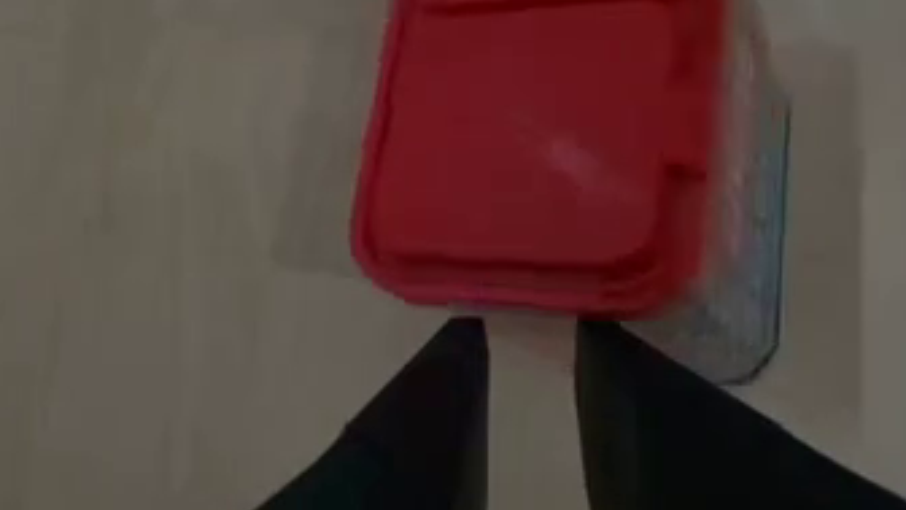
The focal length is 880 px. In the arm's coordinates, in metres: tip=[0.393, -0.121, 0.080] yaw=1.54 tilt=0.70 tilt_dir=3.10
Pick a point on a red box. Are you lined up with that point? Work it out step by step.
Red box: pixel (540, 136)
Going straight down, the gripper lands at: (502, 429)
Error right in the picture ≈ 0.000 m
Error up in the picture ≈ 0.025 m
Picture right, in the arm's axes = (cos(yaw), sin(yaw)) = (cos(1.54), sin(1.54)) = (0.031, 1.000)
Picture up, in the arm's axes = (-sin(yaw), cos(yaw)) = (-1.000, 0.031)
Move = error right × picture right + error up × picture up = 0.000 × (0.031, 1.000) + 0.025 × (-1.000, 0.031) = (-0.025, 0.001) m
Goal = tip + move = (0.393, -0.121) + (-0.025, 0.001) = (0.368, -0.120) m
Distance to move = √((-0.025)² + 0.001²) = 0.025 m
Lined up (within 0.02 m)? 0.025 ≥ 0.02, so no
